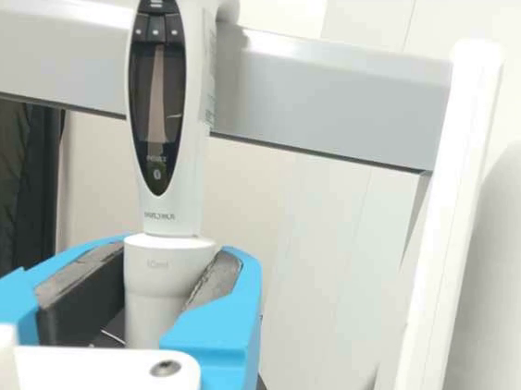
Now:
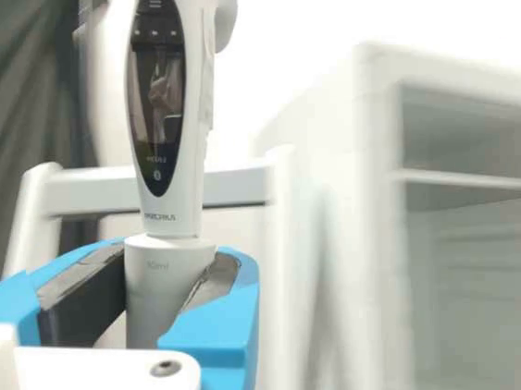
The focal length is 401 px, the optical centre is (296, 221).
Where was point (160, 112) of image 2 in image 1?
moved
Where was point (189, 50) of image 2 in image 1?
moved
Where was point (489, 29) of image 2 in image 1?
out of view
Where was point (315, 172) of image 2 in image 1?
[504, 110]
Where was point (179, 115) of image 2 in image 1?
moved
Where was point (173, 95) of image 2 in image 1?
moved
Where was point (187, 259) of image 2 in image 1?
moved
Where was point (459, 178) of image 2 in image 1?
out of view
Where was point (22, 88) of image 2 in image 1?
out of view
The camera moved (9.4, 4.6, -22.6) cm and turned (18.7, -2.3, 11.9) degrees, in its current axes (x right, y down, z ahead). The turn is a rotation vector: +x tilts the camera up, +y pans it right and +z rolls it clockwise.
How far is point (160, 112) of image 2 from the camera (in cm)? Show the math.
Match in image 1: it moved, so can't triangulate
Estimated depth ≈ 10.6 cm
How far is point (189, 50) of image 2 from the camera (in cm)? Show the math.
Match in image 1: it moved, so can't triangulate
Estimated depth ≈ 10.2 cm
